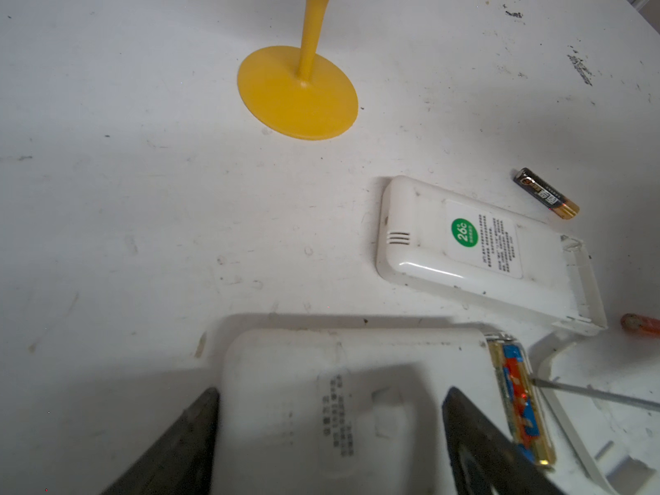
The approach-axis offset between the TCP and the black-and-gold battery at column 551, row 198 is 114 millimeters.
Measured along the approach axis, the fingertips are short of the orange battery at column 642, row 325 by 57 millimeters.
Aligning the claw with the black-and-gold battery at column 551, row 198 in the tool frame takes 149 millimeters to the right and 29 millimeters up.
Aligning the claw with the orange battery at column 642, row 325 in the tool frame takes 178 millimeters to the right and 23 millimeters down.
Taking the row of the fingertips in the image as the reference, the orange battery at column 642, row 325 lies above it.
